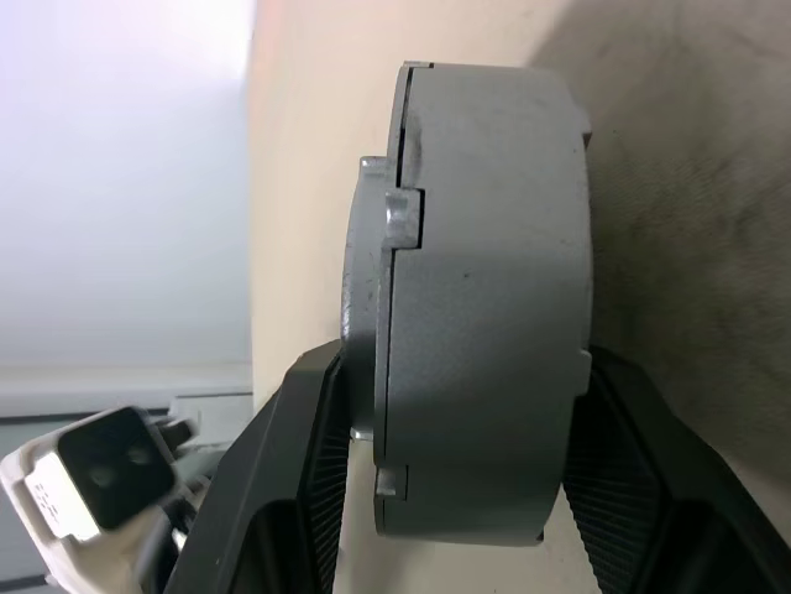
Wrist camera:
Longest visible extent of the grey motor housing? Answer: 80 mm
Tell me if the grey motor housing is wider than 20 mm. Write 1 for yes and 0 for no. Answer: 1
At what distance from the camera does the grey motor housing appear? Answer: 66 mm
